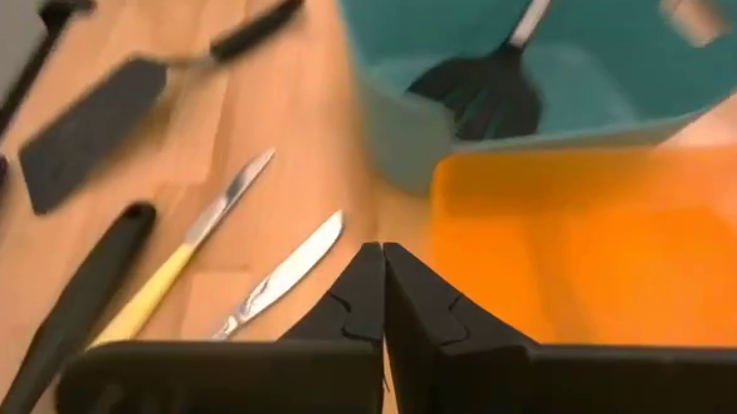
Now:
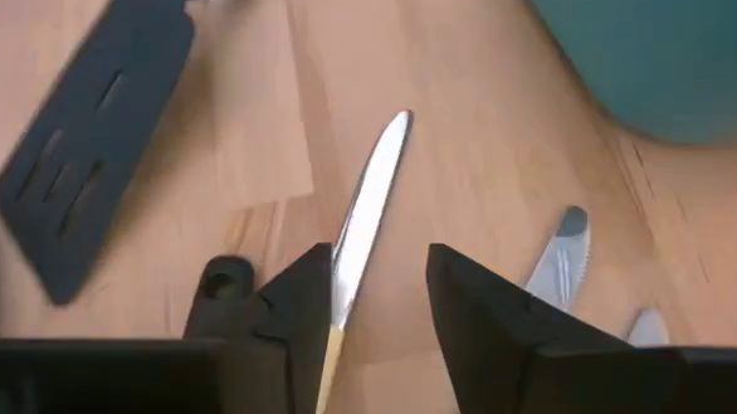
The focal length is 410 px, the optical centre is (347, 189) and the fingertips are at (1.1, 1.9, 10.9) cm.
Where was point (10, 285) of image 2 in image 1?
[14, 199]
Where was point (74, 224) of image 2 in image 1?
[63, 174]
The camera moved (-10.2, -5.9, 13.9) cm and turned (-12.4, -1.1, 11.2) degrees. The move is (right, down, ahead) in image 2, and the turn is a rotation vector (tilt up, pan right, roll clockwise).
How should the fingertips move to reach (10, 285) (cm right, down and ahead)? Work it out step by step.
Match in image 1: (14, 199)
Lens distortion: small
Without the rotation = (14, 199) rotated by (12.4, 1.1, -11.2) degrees = (26, 174)
Shift in y = 174 - 285 = -111 px
Pixels from centre = 174 - 189 = -15 px
Depth = (focal length * move down - pixels from centre * move ahead) / shift = (410 * (-5.9) - (-15) * 13.9) / (-111) = (-2419 - (-208.5)) / (-111) = -2210.5 / (-111) = 19.9 cm
Right of the camera = (x - centre x) * depth / focal length = (10 - 347) * 19.9 / 410 = -16.4 cm
Down from the camera = (y - centre y) * depth / focal length = (285 - 189) * 19.9 / 410 = 4.7 cm
Offset = (right, down, depth) - fingertips = (-16.4, 4.7, 19.9) - (1.1, 1.9, 10.9) = (-17.5, 2.8, 9.0) cm
Between the fingers? no
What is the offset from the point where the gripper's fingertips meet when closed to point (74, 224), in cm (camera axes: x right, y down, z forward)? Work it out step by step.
Match in image 1: (63, 174)
Lens distortion: small
Without the rotation = (63, 174) rotated by (12.4, 1.1, -11.2) degrees = (64, 140)
Shift in y = 140 - 224 = -84 px
Pixels from centre = 140 - 189 = -49 px
Depth = (focal length * move down - pixels from centre * move ahead) / shift = (410 * (-5.9) - (-49) * 13.9) / (-84) = (-2419 - (-681.1)) / (-84) = -1737.9 / (-84) = 20.7 cm
Right of the camera = (x - centre x) * depth / focal length = (74 - 347) * 20.7 / 410 = -13.8 cm
Down from the camera = (y - centre y) * depth / focal length = (224 - 189) * 20.7 / 410 = 1.8 cm
Offset = (right, down, depth) - fingertips = (-13.8, 1.8, 20.7) - (1.1, 1.9, 10.9) = (-14.9, -0.1, 9.8) cm
Between the fingers? no
